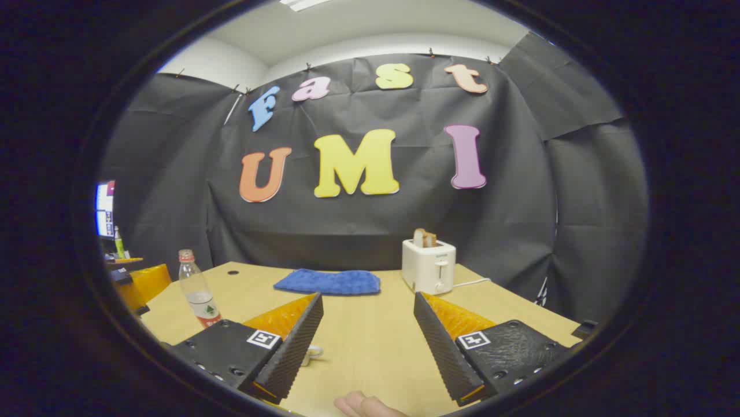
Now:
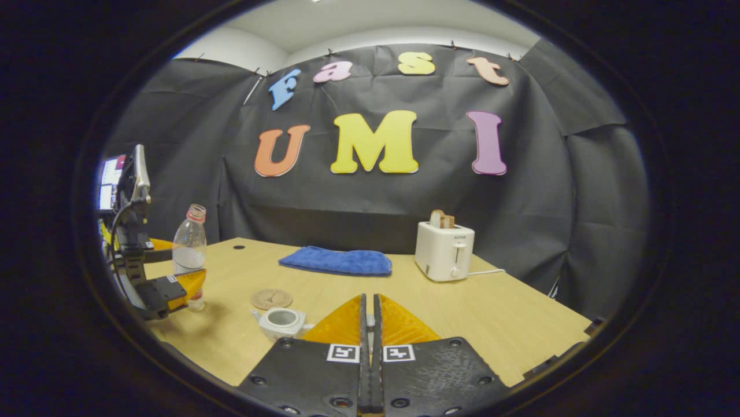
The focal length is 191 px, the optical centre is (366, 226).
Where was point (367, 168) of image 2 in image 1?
[350, 191]
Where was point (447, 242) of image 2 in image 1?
[429, 261]
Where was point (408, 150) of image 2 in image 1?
[388, 171]
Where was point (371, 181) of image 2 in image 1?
[354, 203]
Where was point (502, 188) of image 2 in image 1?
[482, 199]
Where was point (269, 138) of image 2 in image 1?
[252, 162]
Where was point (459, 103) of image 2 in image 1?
[437, 116]
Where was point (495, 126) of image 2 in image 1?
[473, 139]
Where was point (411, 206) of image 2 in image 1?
[394, 226]
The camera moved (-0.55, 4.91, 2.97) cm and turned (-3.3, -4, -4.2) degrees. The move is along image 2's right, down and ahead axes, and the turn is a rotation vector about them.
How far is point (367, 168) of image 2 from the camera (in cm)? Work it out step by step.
Match in image 1: (350, 191)
Lens distortion: too large to triangulate
Depth ≈ 74.8 cm
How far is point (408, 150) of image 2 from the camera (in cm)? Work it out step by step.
Match in image 1: (388, 171)
Lens distortion: too large to triangulate
Depth ≈ 69.0 cm
